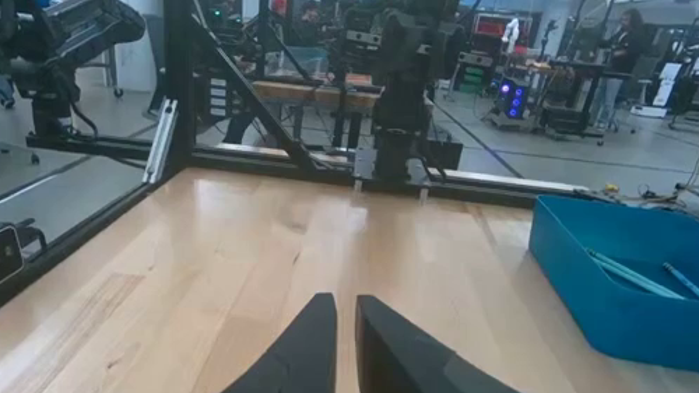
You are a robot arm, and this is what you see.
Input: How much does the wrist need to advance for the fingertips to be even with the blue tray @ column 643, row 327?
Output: 22.5 cm
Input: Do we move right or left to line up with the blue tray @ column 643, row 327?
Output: right
